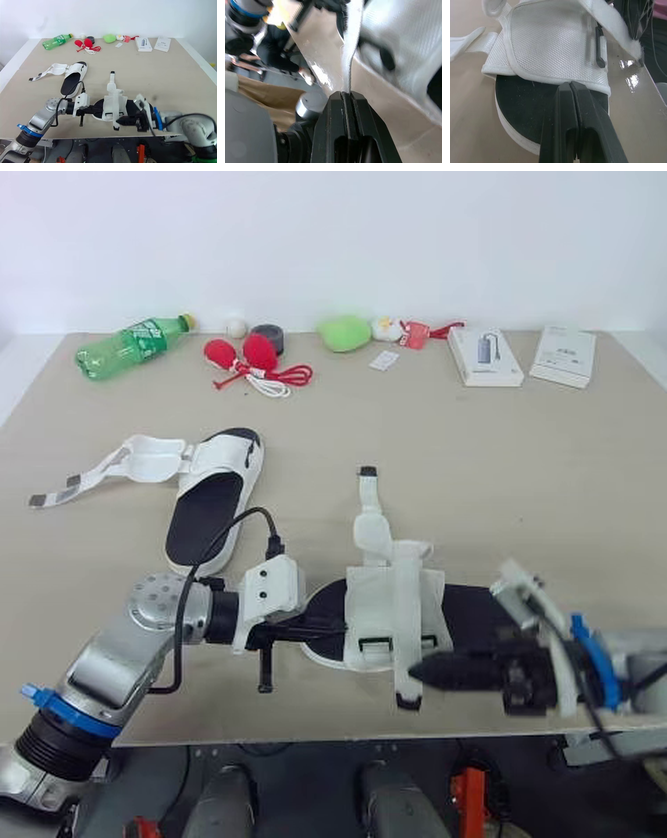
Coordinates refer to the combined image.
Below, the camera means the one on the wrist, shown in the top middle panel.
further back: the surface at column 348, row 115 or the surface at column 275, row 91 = the surface at column 275, row 91
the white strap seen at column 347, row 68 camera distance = 0.08 m
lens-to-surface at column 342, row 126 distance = 0.06 m
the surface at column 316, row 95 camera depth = 0.40 m
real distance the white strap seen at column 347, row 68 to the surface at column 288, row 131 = 0.25 m
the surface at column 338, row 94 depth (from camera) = 0.08 m
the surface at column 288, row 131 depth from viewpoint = 0.28 m
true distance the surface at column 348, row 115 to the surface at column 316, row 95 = 0.34 m
